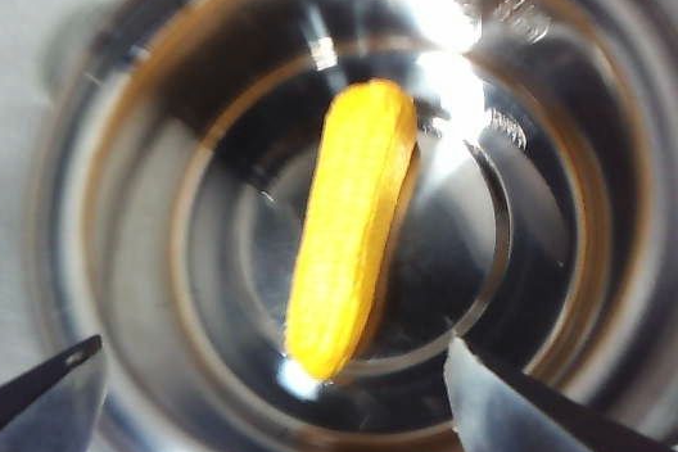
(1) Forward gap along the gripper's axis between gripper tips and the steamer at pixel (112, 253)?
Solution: 107 millimetres along the approach axis.
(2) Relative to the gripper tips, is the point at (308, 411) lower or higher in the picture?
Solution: In the picture, the point at (308, 411) appears lower than the gripper tips.
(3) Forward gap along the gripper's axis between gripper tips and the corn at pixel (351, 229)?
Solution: 108 millimetres along the approach axis.
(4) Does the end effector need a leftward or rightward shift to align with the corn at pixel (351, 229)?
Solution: For the corn at pixel (351, 229), it's right.
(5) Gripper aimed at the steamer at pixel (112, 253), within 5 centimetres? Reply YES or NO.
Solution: NO
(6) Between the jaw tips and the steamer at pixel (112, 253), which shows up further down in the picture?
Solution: The jaw tips are further down in the picture.
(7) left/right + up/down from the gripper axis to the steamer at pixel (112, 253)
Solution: Go 68 millimetres to the left and 20 millimetres down.
